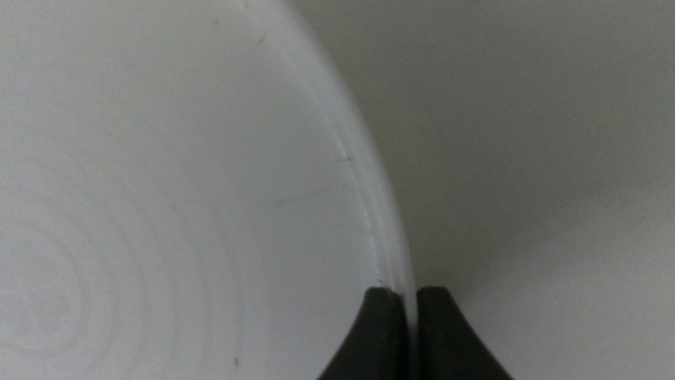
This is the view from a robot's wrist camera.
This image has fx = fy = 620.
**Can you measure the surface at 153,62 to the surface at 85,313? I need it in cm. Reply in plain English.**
Just about 5.5 cm.

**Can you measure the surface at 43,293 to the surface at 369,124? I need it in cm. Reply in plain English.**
Just about 7.7 cm.

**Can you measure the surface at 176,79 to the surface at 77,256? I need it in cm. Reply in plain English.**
Just about 4.3 cm.

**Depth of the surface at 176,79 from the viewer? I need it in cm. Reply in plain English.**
That's 11.7 cm.

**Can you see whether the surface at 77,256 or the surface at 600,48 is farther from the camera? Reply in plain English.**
The surface at 77,256, I'd say.

